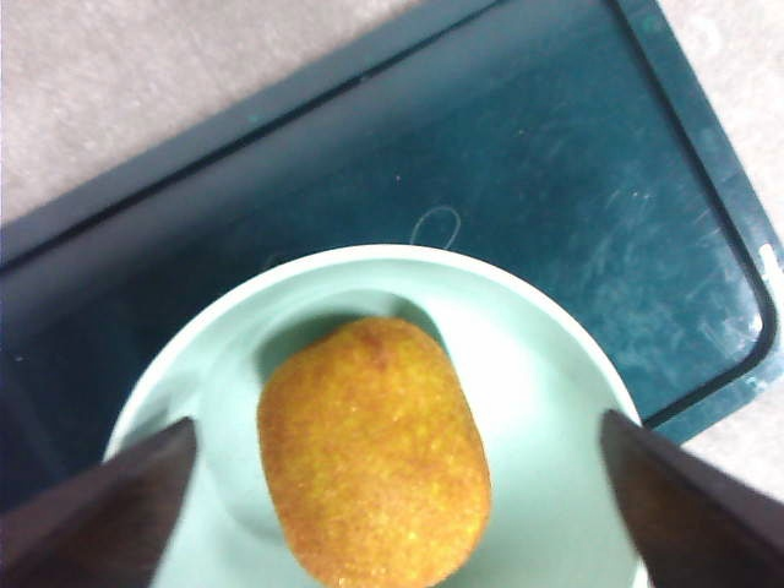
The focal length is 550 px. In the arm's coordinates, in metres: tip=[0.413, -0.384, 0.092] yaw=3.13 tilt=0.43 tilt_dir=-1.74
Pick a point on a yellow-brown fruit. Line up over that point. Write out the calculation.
Yellow-brown fruit: at (374, 450)
Where the gripper would land: (401, 419)
Error right in the picture ≈ -0.007 m
Error up in the picture ≈ -0.007 m
Picture right, in the arm's axes = (cos(yaw), sin(yaw)) = (cos(3.13), sin(3.13)) = (-1.000, 0.012)
Picture up, in the arm's axes = (-sin(yaw), cos(yaw)) = (-0.012, -1.000)
Move = error right · picture right + error up · picture up = -0.007 · (-1.000, 0.012) + (-0.007) · (-0.012, -1.000) = (0.007, 0.007) m
Target = tip + move = (0.413, -0.384) + (0.007, 0.007) = (0.420, -0.377) m
Distance to move = √(0.007² + 0.007²) = 0.010 m
Lined up to begin with (within 0.02 m)? 0.010 < 0.02, so yes
